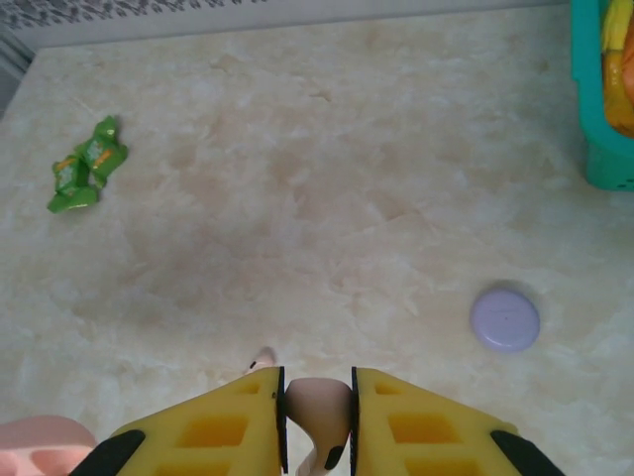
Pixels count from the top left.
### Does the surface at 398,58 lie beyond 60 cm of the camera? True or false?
False.

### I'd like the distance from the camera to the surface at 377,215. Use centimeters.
I'd estimate 37.1 cm.

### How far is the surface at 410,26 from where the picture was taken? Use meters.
Maybe 0.447 m.

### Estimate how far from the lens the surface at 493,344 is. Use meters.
It's roughly 0.290 m from the lens.

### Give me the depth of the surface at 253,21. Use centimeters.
50.6 cm or so.

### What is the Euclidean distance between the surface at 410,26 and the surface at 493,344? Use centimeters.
About 36.3 cm, straight-line.

